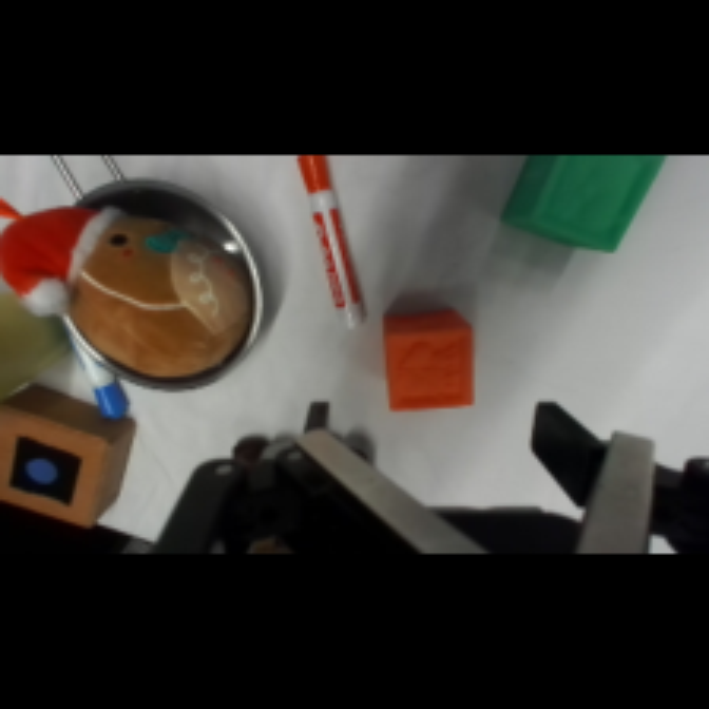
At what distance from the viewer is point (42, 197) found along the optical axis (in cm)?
27.2

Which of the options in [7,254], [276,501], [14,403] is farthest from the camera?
[14,403]

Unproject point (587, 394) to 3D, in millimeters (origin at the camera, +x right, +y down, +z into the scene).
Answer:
(186, 28, 308)

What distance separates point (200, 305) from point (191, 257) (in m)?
0.028

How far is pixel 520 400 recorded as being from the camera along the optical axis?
1.022 feet

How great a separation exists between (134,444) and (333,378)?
0.624 ft

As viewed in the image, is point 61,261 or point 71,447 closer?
point 61,261

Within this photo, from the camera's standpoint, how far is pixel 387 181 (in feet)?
0.858

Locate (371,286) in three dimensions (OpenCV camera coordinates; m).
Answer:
(0.012, -0.055, 0.286)

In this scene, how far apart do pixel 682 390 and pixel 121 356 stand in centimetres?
40.3

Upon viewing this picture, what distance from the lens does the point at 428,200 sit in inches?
10.42

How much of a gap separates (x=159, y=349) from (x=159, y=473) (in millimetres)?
185

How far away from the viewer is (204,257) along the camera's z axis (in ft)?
0.734

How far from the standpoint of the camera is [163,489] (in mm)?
353

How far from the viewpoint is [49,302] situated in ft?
0.637

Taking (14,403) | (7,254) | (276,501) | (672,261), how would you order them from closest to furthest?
(276,501) < (7,254) < (672,261) < (14,403)

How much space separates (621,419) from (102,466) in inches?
16.57

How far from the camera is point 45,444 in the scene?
297 millimetres

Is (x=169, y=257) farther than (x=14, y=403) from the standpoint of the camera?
No

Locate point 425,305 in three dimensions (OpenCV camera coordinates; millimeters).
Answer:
(53, -41, 289)

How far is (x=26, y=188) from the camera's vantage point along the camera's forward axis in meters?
0.270

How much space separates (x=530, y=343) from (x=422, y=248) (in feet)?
0.367
